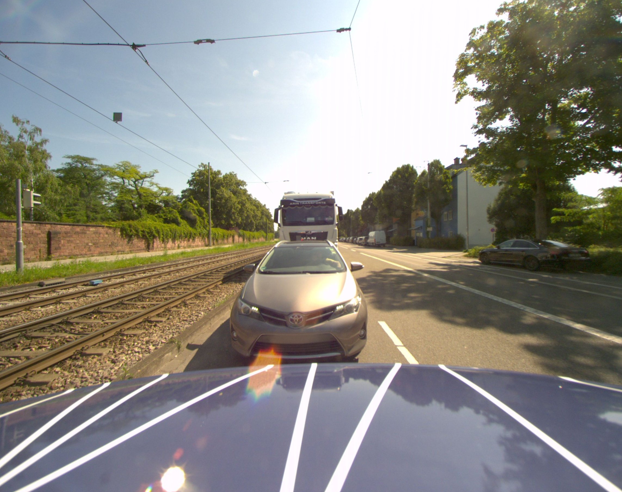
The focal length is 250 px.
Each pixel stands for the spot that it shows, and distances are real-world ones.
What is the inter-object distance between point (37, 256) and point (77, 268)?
5395 mm

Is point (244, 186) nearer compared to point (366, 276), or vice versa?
point (366, 276)

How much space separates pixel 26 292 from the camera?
749 cm

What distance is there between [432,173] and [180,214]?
31319 mm

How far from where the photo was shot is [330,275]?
4688 mm

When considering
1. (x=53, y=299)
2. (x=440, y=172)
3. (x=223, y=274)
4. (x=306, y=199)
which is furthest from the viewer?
(x=440, y=172)

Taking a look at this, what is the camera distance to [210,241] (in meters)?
34.5

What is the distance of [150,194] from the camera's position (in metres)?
40.8

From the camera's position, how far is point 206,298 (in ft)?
23.2

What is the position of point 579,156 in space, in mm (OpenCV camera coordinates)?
(14111, -4693, 12681)

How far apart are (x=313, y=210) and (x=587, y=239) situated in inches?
676

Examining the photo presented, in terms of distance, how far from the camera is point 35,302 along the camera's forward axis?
266 inches

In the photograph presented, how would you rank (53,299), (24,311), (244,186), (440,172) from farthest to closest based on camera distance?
(244,186) → (440,172) → (53,299) → (24,311)

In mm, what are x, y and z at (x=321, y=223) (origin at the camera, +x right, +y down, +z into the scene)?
(444, -920, 10148)

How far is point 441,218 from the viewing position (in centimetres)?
3486

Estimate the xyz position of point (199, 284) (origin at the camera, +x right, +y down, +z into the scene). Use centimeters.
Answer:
(-410, 140, 922)

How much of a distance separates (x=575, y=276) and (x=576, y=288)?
3190 millimetres

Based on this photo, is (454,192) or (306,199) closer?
(306,199)

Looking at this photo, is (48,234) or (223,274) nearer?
(223,274)

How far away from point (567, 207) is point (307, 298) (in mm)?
23683

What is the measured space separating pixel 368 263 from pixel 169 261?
11816mm

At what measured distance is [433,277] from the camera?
9.55 m

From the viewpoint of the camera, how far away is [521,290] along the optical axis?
7371 mm
